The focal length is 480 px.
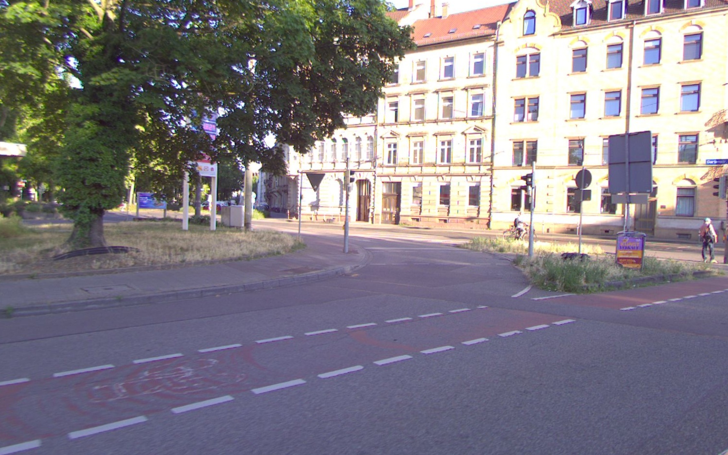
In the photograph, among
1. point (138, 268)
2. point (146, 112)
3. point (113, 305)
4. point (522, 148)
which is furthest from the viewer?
point (522, 148)

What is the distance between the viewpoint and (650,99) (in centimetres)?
3847

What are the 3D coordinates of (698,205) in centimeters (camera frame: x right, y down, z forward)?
(2277, -147, 3354)

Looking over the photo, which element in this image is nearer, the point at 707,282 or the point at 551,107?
the point at 707,282

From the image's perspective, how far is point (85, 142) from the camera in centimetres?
1071

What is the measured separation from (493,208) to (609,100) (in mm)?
11346

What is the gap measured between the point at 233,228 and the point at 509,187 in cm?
2446

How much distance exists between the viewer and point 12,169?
32992mm

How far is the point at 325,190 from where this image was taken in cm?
4825

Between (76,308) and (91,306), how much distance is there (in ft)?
0.70

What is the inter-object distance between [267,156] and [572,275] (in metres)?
10.4

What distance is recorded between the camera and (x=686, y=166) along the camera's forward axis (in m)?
33.7

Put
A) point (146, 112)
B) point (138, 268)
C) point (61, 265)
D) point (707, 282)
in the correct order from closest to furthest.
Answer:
point (61, 265) < point (138, 268) < point (707, 282) < point (146, 112)

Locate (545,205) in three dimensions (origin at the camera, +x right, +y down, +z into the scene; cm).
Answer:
(1419, -169, 3813)

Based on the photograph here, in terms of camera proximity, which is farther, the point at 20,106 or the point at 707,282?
the point at 20,106

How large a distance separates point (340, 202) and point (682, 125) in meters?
28.4

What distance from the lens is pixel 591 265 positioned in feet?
39.0

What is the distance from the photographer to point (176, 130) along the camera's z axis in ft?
54.3

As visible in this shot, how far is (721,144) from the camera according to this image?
32656mm

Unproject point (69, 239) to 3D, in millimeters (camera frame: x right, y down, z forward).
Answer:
(-6945, 262, 11136)

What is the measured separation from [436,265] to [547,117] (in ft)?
91.2

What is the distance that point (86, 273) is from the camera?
9646mm

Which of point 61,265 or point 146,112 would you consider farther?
point 146,112
